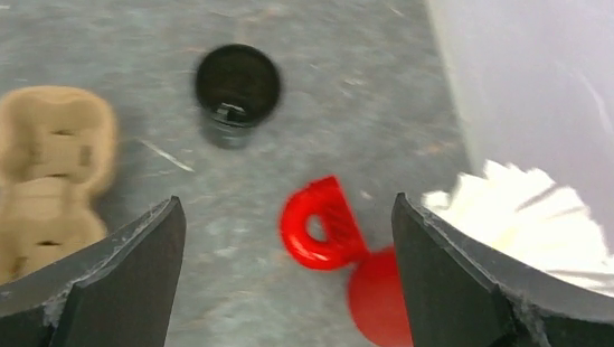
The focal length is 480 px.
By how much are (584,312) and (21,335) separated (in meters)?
0.074

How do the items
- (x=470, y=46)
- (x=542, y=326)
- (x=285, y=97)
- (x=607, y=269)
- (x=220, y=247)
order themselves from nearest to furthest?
(x=542, y=326) → (x=607, y=269) → (x=220, y=247) → (x=285, y=97) → (x=470, y=46)

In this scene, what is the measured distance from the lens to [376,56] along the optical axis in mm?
642

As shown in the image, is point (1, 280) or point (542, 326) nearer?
point (542, 326)

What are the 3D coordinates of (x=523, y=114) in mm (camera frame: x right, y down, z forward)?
(261, -71, 585)

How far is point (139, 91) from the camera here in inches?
21.18

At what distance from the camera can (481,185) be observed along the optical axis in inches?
14.08

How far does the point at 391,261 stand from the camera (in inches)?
17.57

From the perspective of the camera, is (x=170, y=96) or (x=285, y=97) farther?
(x=285, y=97)

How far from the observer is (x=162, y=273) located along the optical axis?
0.403ft

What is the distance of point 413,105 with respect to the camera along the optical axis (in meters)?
0.632

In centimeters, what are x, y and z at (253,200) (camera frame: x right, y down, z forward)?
(-5.9, 3.0, 53.1)

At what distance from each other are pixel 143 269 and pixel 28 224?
357 millimetres

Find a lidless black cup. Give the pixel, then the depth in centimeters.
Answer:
(236, 86), 48.0 centimeters

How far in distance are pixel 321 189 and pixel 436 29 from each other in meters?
0.324

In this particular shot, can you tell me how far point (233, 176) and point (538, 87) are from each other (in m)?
0.364

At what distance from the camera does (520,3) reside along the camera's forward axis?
1.894 feet

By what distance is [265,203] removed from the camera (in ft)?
1.755
